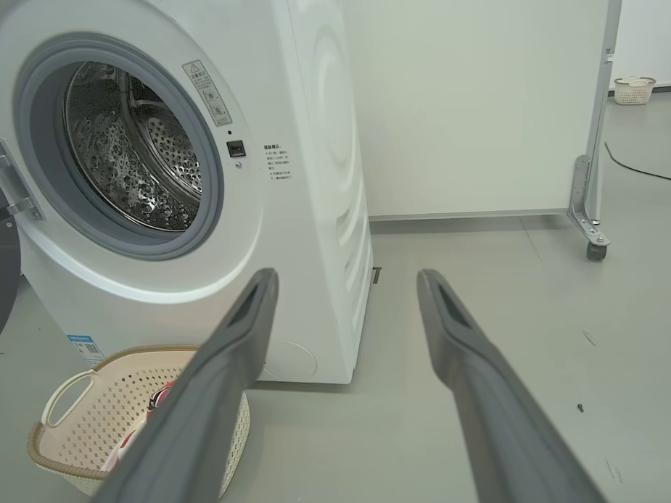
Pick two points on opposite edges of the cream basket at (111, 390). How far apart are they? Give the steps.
True size ≈ 23.9 cm
Endpoints: (53, 472), (143, 347)
Size in pixels = √((143 − 53)² + (472 − 347)²) = 154 px
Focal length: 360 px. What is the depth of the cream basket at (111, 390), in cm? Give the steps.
Distance from the camera = focal length × true size / size in pixels = 360 × 23.9 / 154 = 55.9 cm
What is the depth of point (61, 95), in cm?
56.1
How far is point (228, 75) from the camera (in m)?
0.419
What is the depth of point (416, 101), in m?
0.983
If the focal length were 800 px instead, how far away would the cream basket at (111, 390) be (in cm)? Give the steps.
Distance from the camera = focal length × true size / size in pixels = 800 × 23.9 / 154 = 124.2 cm
